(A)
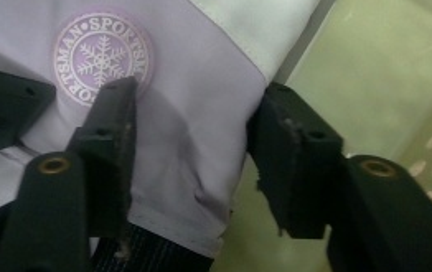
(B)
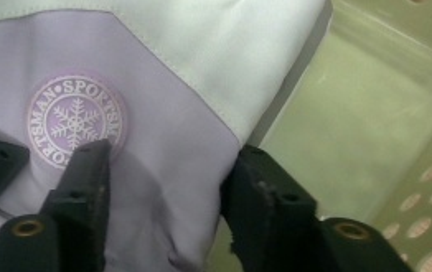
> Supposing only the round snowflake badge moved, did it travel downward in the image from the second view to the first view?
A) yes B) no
B
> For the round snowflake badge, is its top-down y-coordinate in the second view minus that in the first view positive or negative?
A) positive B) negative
A
